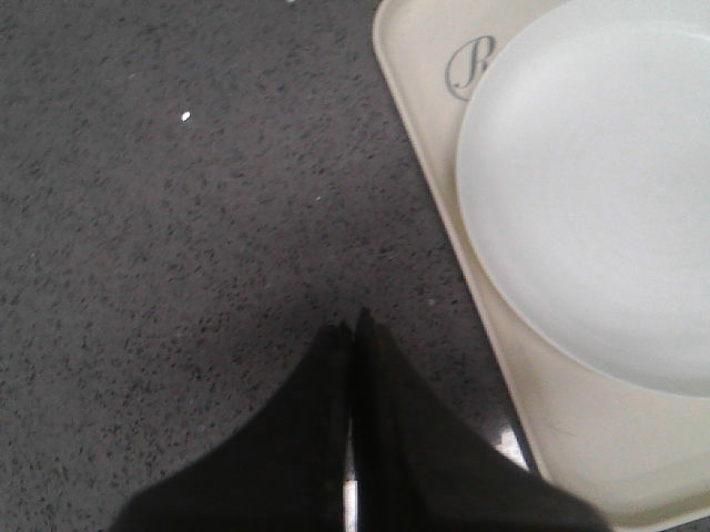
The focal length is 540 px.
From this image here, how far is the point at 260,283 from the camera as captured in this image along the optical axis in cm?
25.7

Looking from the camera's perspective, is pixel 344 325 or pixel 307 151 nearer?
pixel 344 325

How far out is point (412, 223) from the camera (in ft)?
0.85

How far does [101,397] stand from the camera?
0.25 m

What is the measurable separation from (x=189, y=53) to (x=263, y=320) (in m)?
0.15

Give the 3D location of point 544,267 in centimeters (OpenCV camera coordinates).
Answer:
(8.4, 1.2, 24.5)

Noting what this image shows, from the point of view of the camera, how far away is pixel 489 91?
0.858 ft

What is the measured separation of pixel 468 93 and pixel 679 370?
0.503ft

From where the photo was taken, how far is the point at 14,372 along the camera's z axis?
25.7 cm

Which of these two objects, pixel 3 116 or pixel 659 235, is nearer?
pixel 659 235

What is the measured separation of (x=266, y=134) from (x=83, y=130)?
3.80 inches

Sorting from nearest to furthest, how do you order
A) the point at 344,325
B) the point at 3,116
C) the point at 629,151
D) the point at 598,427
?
the point at 344,325 < the point at 598,427 < the point at 629,151 < the point at 3,116

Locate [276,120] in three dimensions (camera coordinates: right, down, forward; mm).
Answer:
(-40, -62, 277)

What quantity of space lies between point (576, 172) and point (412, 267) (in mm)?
88

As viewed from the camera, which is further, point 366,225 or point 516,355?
point 366,225

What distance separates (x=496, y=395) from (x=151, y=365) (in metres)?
0.16

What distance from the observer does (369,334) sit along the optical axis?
4.41 inches

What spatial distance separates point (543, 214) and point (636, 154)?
2.04 inches

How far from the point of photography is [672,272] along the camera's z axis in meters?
0.24

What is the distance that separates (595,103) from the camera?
262 millimetres

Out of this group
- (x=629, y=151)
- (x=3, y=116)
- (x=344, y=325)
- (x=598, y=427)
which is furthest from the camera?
(x=3, y=116)

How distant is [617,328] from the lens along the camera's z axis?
235 mm

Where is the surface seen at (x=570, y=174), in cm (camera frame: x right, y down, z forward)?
(10.0, -3.1, 25.5)
